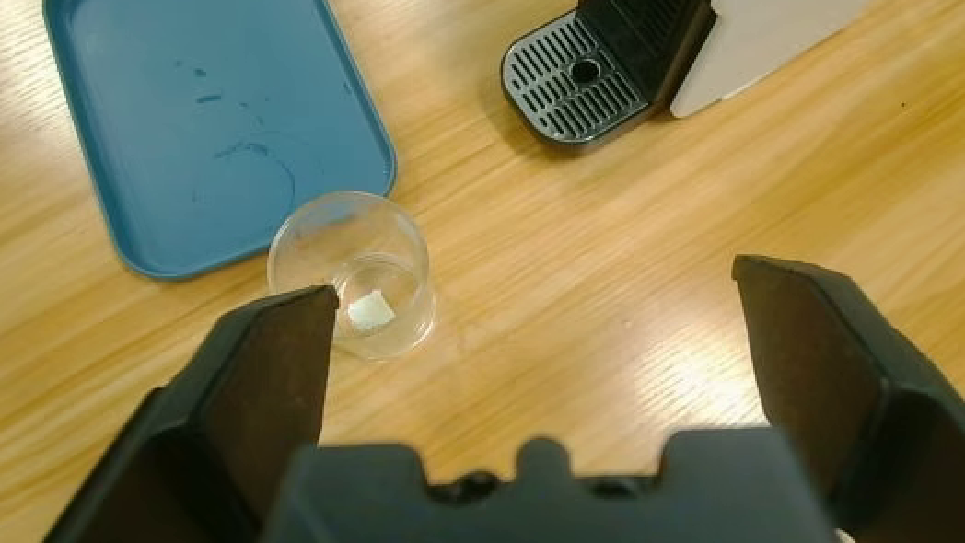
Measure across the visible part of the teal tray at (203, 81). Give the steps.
Physical span ≈ 17.4 cm
Edges: (80, 138), (347, 44)
Span in the image = √((347 − 80)² + (138 − 44)²) = 283 px
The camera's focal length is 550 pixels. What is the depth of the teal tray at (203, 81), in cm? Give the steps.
Distance from the camera = focal length × physical span / span in the image = 550 × 17.4 / 283 = 33.8 cm
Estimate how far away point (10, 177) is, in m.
0.328
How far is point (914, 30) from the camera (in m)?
0.418
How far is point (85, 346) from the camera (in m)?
0.313
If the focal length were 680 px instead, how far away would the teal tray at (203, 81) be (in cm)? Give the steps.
Distance from the camera = focal length × physical span / span in the image = 680 × 17.4 / 283 = 41.8 cm
